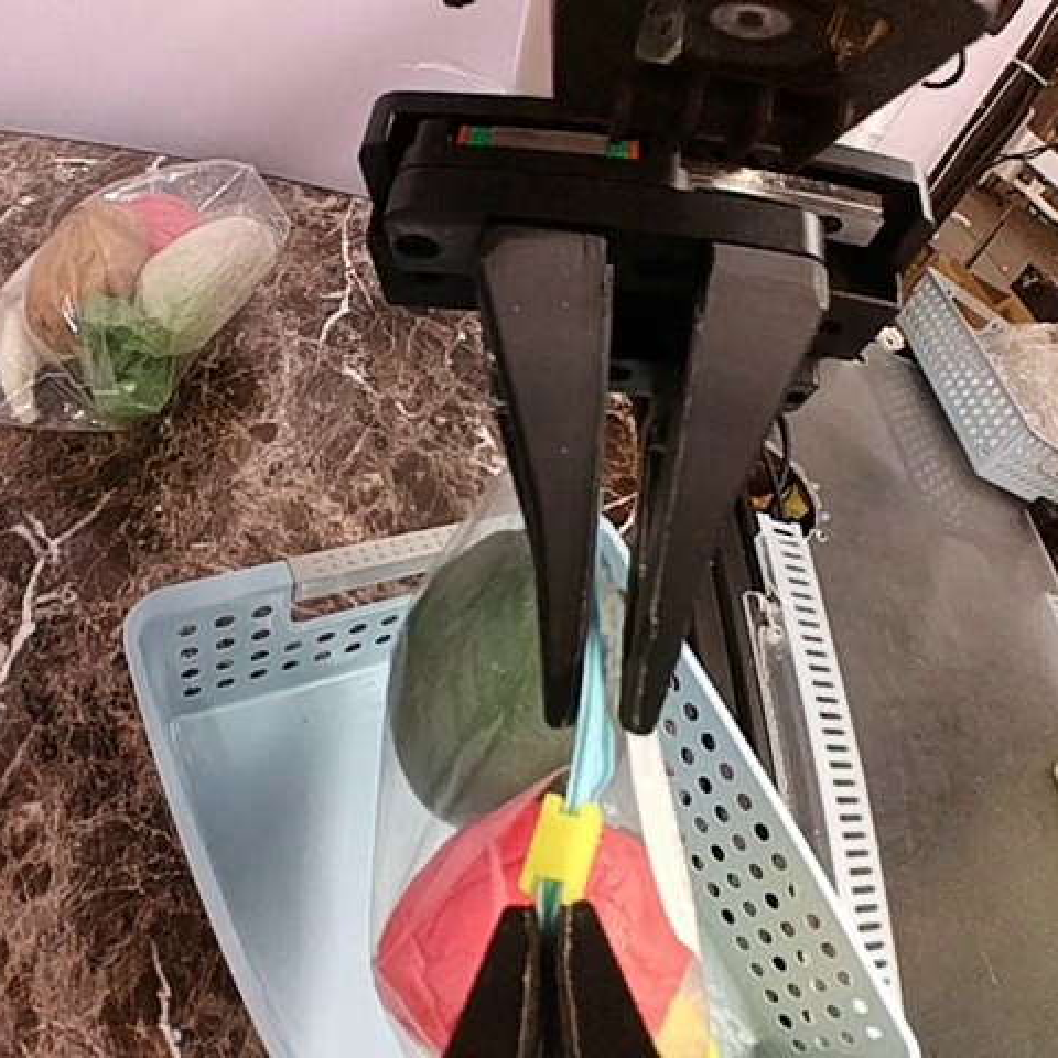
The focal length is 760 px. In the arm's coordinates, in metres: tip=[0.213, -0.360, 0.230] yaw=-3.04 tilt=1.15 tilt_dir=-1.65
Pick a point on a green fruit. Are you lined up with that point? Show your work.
Green fruit: at (474, 743)
Where the gripper would land if lowered straight down: (456, 970)
Error right in the picture ~ 0.002 m
Error up in the picture ~ 0.049 m
Picture right, in the arm's axes = (cos(yaw), sin(yaw)) = (cos(-3.04), sin(-3.04)) = (-0.995, -0.101)
Picture up, in the arm's axes = (-sin(yaw), cos(yaw)) = (0.101, -0.995)
Move = error right * picture right + error up * picture up = 0.002 * (-0.995, -0.101) + 0.049 * (0.101, -0.995) = (0.003, -0.049) m
Target = tip + move = (0.213, -0.360) + (0.003, -0.049) = (0.216, -0.409) m
Length of the move = sqrt(0.003**2 + (-0.049)**2) = 0.049 m
Lined up (within 0.02 m)? 0.049 >= 0.02, so no
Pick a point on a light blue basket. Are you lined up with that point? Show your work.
Light blue basket: at (258, 699)
Where the gripper would land if lowered straight down: (456, 970)
Error right in the picture ~ -0.052 m
Error up in the picture ~ 0.125 m
Picture right, in the arm's axes = (cos(yaw), sin(yaw)) = (cos(-3.04), sin(-3.04)) = (-0.995, -0.101)
Picture up, in the arm's axes = (-sin(yaw), cos(yaw)) = (0.101, -0.995)
Move = error right * picture right + error up * picture up = -0.052 * (-0.995, -0.101) + 0.125 * (0.101, -0.995) = (0.064, -0.119) m
Target = tip + move = (0.213, -0.360) + (0.064, -0.119) = (0.277, -0.479) m
Length of the move = sqrt(0.064**2 + (-0.119)**2) = 0.135 m
Lined up (within 0.02 m)? 0.135 >= 0.02, so no
